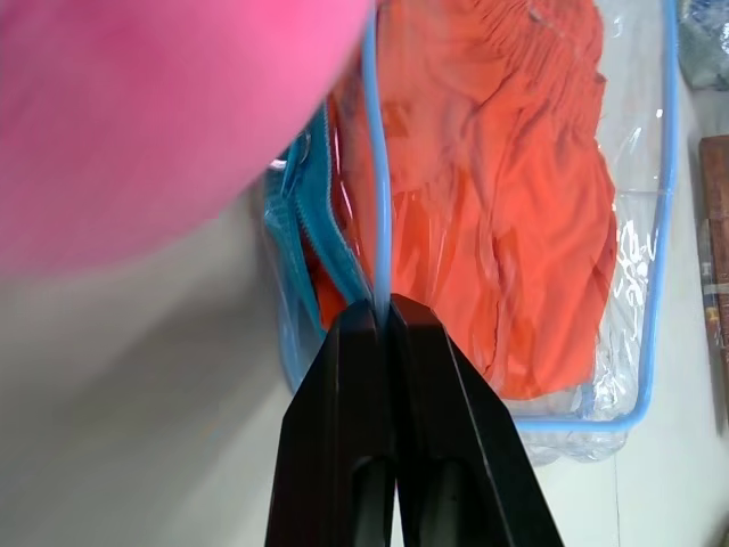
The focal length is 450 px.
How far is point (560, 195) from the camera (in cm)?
16.5

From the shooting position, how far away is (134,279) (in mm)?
94

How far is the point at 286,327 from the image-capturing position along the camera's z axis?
0.113 meters

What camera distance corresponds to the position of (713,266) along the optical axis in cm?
44.4

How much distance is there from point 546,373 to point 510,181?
0.217 ft

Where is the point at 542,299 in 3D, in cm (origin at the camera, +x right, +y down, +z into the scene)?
(6.4, 0.9, 15.5)

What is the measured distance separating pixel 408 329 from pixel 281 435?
27 mm

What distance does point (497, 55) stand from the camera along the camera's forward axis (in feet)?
0.518

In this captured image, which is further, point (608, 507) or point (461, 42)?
point (608, 507)

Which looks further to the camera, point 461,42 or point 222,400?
point 461,42

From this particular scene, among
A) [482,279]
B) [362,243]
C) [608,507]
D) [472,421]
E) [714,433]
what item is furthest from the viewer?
[714,433]

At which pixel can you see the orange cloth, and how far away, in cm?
(501, 229), 14.8 cm

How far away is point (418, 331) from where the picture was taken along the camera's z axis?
2.98 inches

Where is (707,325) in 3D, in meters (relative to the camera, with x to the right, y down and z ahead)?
(0.336, 0.049, 0.427)

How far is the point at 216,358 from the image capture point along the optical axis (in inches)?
4.07

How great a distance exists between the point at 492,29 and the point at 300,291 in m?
0.120

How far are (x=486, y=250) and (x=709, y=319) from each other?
41.9cm

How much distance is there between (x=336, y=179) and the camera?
106 millimetres
